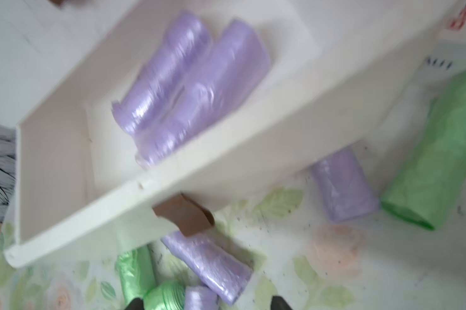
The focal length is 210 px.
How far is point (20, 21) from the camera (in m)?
0.123
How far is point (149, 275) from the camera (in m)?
0.246
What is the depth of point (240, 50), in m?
0.138
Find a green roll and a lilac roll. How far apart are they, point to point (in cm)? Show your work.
Green roll: pixel (133, 265), depth ≈ 24.7 cm
Lilac roll: pixel (185, 46), depth ≈ 16.0 cm
Difference across the image ≈ 19.8 cm
Depth difference = 24.7 - 16.0 = 8.7 cm
Total distance = √(difference across the image² + depth difference²) = √(19.8² + 8.7²) = 21.6 cm
